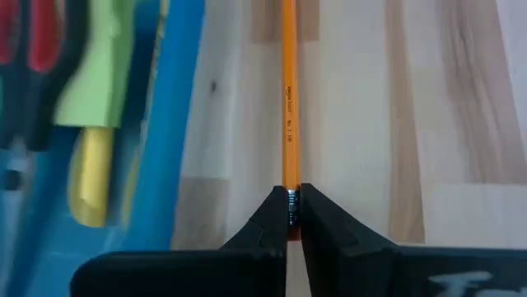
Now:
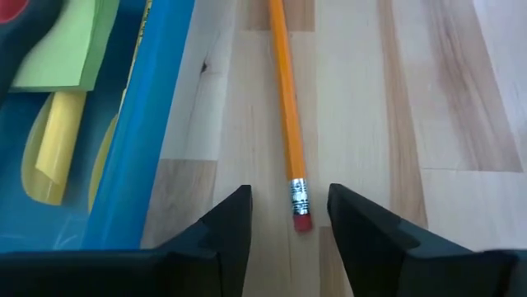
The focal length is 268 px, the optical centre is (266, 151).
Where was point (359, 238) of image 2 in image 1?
on the gripper
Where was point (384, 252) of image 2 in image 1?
on the gripper
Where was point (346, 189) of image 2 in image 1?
on the gripper
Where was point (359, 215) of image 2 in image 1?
on the gripper
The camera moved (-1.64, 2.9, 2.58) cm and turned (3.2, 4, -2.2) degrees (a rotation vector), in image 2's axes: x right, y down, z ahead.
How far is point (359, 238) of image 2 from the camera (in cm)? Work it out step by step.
In image 1: it moves with the camera, so can't triangulate
Depth by eye ≈ 7.9 cm
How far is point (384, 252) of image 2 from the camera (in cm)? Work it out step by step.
In image 1: it moves with the camera, so can't triangulate
Depth by eye ≈ 6.6 cm
